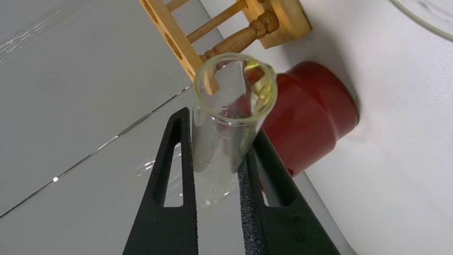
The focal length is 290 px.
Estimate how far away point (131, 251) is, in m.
0.070
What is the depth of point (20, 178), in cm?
41.6
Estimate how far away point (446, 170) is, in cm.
16.8
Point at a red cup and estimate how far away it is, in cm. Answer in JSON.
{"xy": [312, 116], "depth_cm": 20.8}
